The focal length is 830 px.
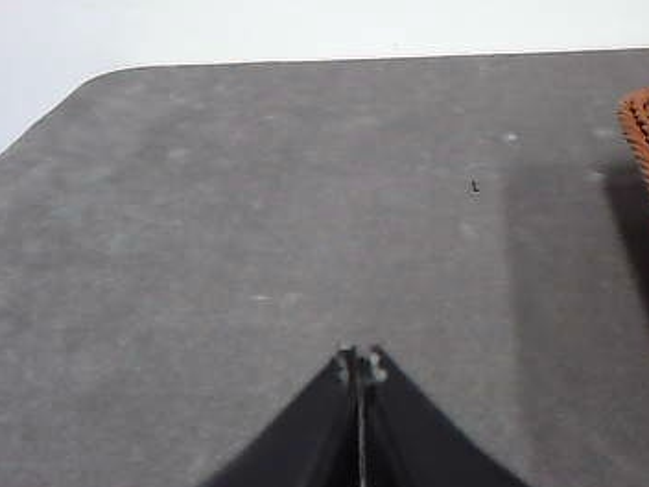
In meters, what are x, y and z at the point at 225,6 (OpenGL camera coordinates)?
(-0.089, 0.214, -0.752)

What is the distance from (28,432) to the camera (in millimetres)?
347

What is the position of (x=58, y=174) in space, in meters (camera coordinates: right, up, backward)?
(-0.181, 0.047, -0.577)

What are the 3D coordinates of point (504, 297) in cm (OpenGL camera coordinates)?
(8.7, -2.6, -40.4)

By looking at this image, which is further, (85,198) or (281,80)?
(281,80)

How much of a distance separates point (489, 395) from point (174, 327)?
15.3 centimetres

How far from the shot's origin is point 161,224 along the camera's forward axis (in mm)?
499

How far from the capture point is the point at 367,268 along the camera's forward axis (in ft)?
1.43

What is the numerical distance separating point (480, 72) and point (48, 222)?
1.242 ft

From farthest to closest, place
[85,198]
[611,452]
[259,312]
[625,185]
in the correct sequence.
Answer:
[85,198] → [625,185] → [259,312] → [611,452]

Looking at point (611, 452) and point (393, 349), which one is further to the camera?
point (393, 349)

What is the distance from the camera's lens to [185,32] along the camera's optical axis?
2.516 feet

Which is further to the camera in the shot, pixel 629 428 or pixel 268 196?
pixel 268 196

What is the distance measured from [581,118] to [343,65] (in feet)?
0.79

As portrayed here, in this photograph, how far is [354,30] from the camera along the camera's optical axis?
750 mm

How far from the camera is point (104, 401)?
36.1 cm

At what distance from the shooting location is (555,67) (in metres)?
0.70

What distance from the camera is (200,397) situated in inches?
14.05

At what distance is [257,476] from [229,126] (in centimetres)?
56.3

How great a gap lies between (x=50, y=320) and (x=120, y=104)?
0.33 metres

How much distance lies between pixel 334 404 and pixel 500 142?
482 millimetres

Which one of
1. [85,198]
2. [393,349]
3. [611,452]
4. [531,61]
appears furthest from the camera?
[531,61]

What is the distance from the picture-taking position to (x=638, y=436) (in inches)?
12.45
